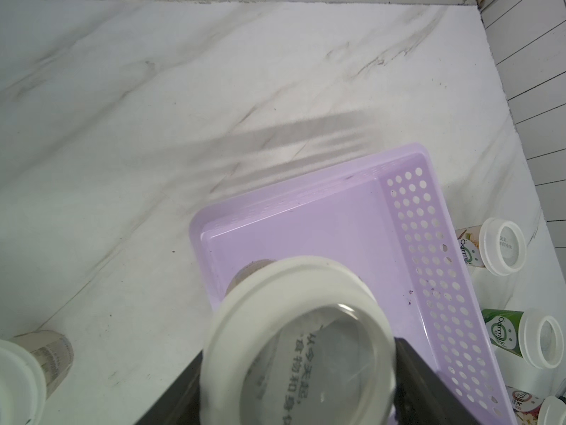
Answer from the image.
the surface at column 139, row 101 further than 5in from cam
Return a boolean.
True

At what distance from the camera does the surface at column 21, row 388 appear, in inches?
5.7in or so.

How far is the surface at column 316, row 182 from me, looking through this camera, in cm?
About 20.6cm from the camera.

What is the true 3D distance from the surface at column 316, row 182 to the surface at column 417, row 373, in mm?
My estimate is 152mm.

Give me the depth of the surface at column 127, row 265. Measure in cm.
I'd estimate 22.7cm.

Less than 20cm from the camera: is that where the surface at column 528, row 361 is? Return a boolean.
False

